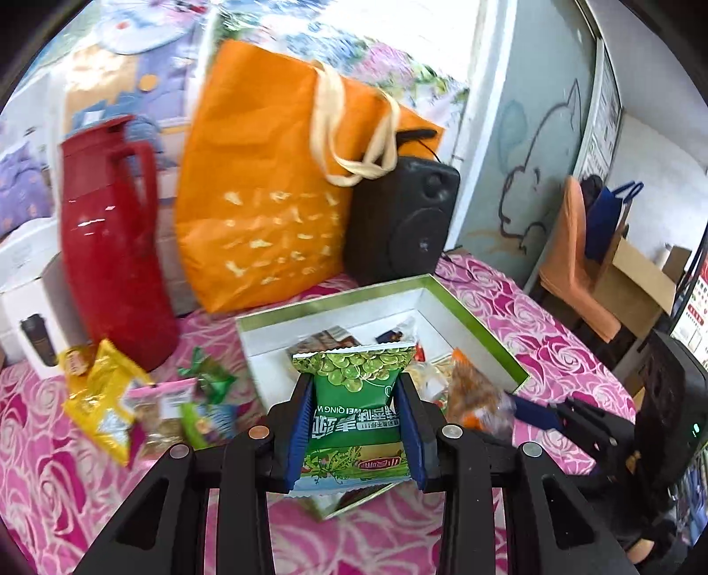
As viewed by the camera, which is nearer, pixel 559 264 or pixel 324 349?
pixel 324 349

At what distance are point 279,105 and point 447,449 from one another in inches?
12.38

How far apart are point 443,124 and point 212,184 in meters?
0.433

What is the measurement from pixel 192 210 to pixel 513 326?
0.536 m

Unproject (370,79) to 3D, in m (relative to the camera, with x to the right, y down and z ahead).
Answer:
(0.022, -0.342, 0.296)

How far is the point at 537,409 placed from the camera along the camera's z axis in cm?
15.7

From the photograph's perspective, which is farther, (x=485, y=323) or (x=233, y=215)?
(x=485, y=323)

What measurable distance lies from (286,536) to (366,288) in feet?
0.941

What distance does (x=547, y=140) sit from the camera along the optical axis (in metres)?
0.594

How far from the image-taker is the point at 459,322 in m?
0.360

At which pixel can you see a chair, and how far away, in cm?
(575, 266), 77.7 cm

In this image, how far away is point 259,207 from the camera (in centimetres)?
29.2

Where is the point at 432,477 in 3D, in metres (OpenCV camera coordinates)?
(0.022, 0.047, 0.064)

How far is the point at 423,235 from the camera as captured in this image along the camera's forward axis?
1.187 feet

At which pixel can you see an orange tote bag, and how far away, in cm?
(275, 199), 30.0 cm

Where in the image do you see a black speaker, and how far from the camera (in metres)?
(403, 221), 0.334 metres

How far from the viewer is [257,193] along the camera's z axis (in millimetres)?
279

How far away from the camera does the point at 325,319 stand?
0.333 metres

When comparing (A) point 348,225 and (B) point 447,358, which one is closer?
(B) point 447,358

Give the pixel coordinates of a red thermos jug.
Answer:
[111,248]

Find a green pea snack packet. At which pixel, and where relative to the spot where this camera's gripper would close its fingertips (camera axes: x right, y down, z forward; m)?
(354,398), offset (0.000, 0.002, -0.020)

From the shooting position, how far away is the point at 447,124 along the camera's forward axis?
419 millimetres

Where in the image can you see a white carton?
[31,310]
